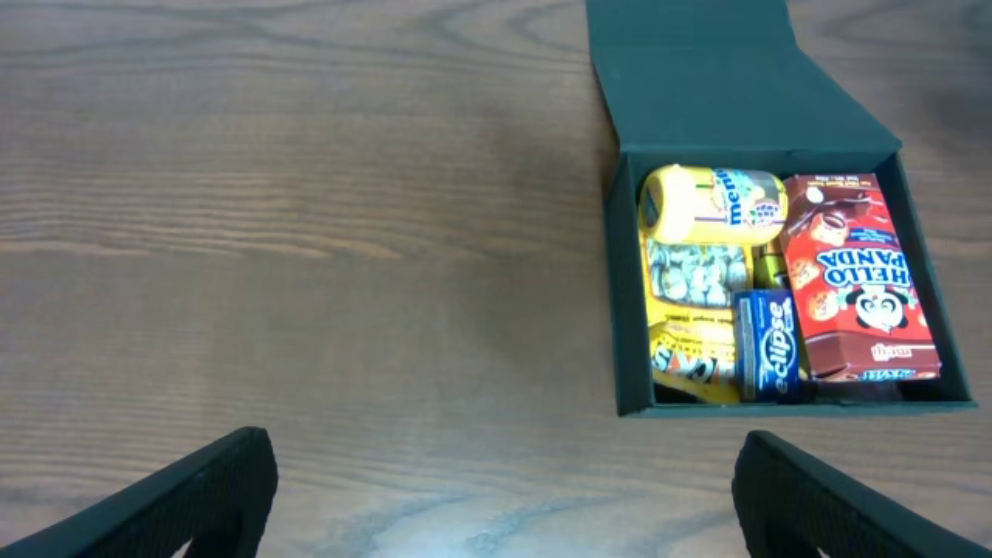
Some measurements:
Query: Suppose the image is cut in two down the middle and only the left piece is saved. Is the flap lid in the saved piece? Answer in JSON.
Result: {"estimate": "no"}
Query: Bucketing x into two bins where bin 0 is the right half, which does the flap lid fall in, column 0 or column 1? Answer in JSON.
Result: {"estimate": "column 0"}
